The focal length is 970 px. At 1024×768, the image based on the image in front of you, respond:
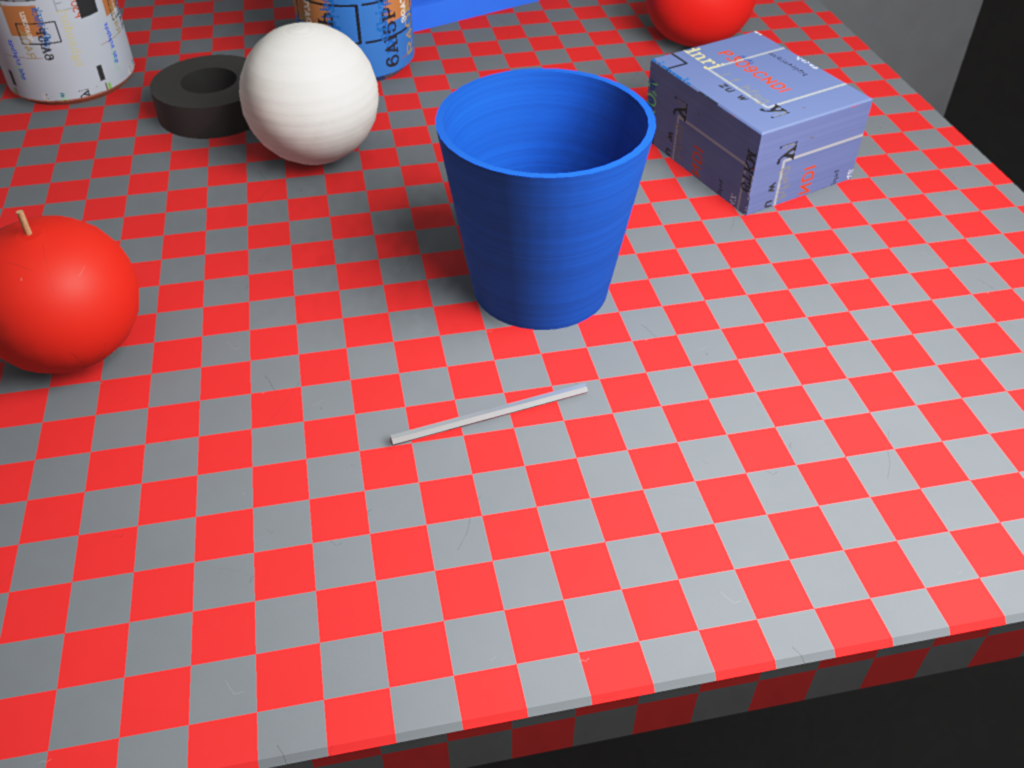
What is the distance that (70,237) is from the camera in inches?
14.96

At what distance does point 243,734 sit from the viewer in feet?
0.964

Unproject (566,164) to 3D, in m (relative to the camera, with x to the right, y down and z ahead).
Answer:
(0.025, -0.101, 0.444)

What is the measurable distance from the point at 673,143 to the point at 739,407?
7.56 inches

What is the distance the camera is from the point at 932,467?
372 millimetres

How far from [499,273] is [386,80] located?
24.9 centimetres

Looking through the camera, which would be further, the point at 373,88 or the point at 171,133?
the point at 171,133

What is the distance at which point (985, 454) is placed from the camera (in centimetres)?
37.7

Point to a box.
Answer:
[755, 120]

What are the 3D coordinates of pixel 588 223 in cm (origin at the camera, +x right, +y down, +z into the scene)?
(3.0, -6.4, 38.3)

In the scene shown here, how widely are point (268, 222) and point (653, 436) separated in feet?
0.760

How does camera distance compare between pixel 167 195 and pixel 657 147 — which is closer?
pixel 167 195

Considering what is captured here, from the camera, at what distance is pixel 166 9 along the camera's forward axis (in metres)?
0.675

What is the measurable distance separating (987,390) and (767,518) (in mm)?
124

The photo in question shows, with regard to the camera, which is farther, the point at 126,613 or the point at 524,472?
the point at 524,472

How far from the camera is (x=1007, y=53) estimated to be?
7.244ft

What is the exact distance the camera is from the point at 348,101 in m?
0.487

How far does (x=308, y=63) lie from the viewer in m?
0.476
